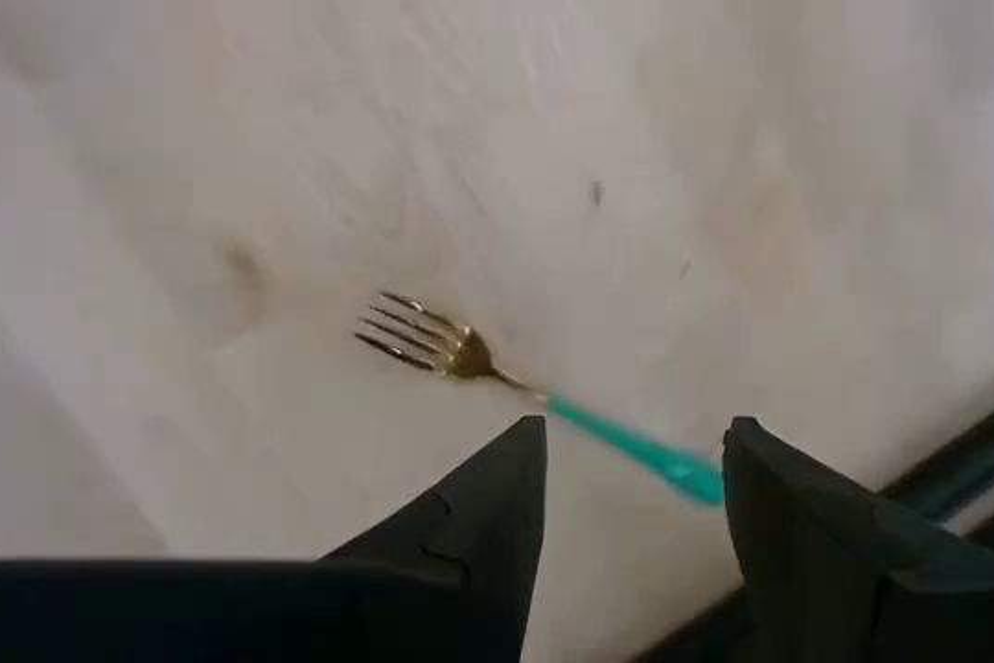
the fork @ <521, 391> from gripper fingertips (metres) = 0.133
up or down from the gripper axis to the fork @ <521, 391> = down
